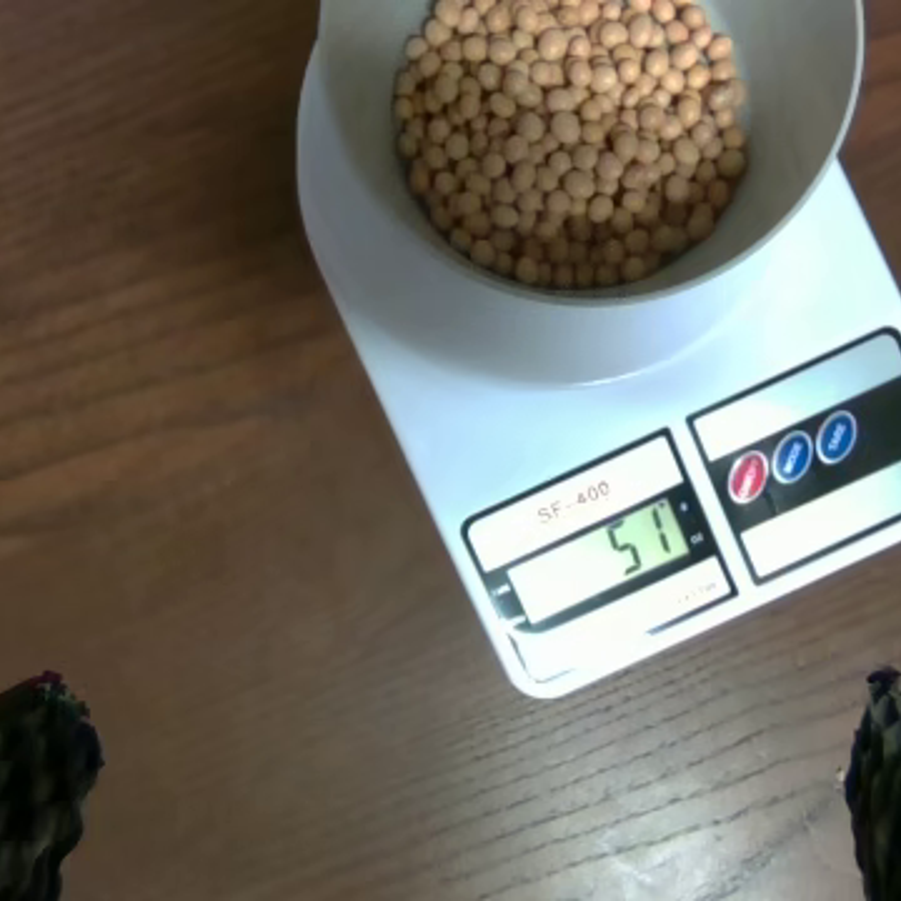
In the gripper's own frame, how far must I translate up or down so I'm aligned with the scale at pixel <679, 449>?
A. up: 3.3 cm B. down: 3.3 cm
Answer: B
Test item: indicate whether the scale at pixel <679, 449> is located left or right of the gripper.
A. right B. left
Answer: A
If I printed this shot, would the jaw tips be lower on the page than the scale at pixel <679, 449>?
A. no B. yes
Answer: B
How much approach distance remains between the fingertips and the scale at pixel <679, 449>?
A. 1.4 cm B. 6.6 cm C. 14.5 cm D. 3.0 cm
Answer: C
